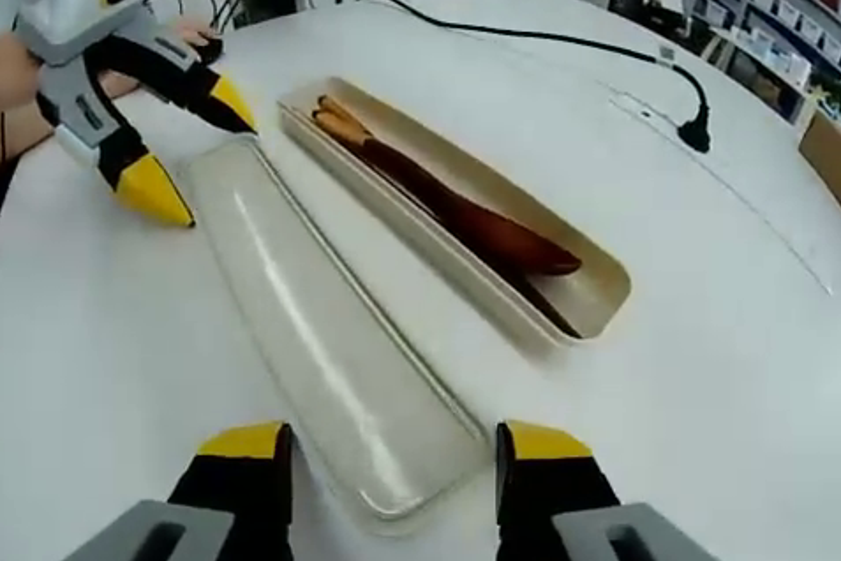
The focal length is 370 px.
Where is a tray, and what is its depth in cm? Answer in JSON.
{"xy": [395, 440], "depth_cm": 12.0}
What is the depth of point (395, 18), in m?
0.435
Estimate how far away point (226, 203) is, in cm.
19.8
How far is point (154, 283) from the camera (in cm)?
16.4
